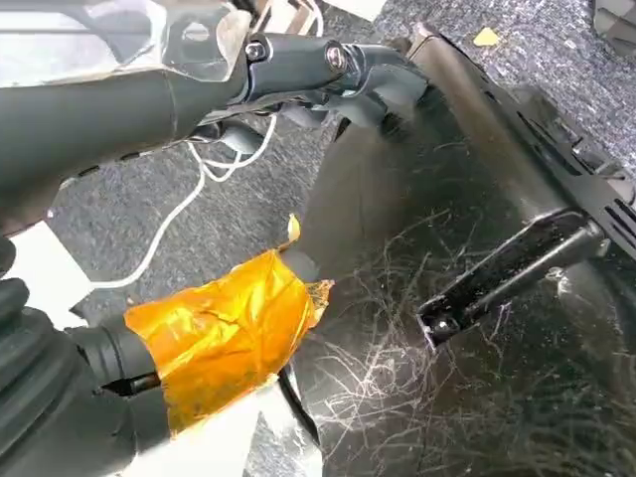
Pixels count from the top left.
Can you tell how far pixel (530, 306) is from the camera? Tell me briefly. Maybe 7.6cm.
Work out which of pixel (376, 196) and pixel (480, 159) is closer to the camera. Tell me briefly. Closer: pixel (480, 159)
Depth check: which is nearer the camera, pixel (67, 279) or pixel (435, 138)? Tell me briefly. Looks like pixel (435, 138).
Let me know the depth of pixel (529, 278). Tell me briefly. About 8.2cm from the camera.
